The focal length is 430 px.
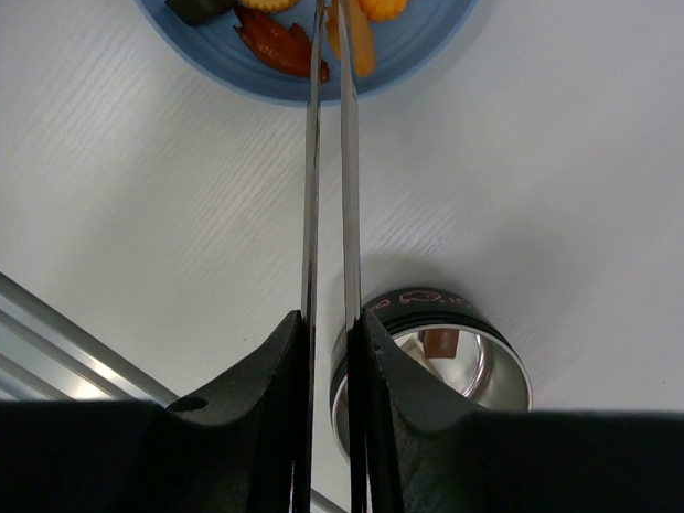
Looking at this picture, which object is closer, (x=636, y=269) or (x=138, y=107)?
(x=138, y=107)

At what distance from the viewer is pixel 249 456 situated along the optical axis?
0.054 metres

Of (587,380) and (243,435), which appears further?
(587,380)

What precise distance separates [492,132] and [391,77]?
0.078 metres

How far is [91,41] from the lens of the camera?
0.801 feet

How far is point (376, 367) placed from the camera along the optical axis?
94 mm

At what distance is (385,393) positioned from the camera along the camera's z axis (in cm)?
7.9

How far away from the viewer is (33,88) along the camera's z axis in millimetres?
251

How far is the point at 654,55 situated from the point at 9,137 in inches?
15.46

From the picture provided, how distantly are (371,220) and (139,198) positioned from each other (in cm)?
14.8

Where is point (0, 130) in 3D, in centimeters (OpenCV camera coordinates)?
(-20.6, -7.6, 25.7)

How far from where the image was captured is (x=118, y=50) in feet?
0.807

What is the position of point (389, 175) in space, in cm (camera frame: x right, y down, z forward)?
(3.0, -5.1, 27.4)

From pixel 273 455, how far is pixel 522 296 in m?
0.268

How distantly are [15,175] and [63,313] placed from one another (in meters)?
0.095

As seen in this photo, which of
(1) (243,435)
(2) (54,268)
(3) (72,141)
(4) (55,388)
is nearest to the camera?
(1) (243,435)

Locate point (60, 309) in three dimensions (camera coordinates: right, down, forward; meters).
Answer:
(-0.194, 0.036, 0.293)

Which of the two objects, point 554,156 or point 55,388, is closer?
point 554,156

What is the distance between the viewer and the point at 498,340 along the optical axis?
0.242m

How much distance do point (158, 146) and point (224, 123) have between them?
0.143 feet

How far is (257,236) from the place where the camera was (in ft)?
0.926

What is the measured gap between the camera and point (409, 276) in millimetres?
294

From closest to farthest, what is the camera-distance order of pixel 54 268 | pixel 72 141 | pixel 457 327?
pixel 457 327, pixel 72 141, pixel 54 268
